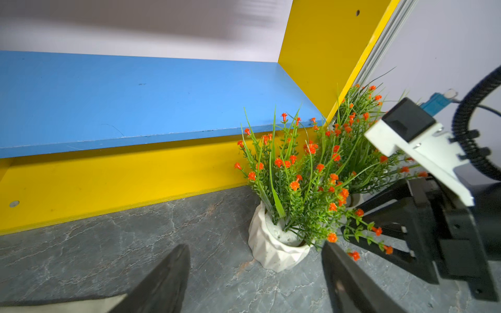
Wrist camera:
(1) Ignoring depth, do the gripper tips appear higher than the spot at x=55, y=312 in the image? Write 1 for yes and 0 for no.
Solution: 1.
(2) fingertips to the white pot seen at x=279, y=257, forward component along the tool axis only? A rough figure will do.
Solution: 0.08 meters.
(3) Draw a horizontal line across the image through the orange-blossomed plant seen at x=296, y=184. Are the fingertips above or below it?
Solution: The fingertips appear below the orange-blossomed plant seen at x=296, y=184 in the image.
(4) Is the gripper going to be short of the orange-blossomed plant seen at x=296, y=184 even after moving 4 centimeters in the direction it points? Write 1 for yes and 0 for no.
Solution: 1
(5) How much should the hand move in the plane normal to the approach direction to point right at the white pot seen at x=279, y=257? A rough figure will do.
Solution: Move the gripper 0.03 meters right and 0.12 meters down.
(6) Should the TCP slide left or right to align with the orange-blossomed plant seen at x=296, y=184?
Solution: That's right.
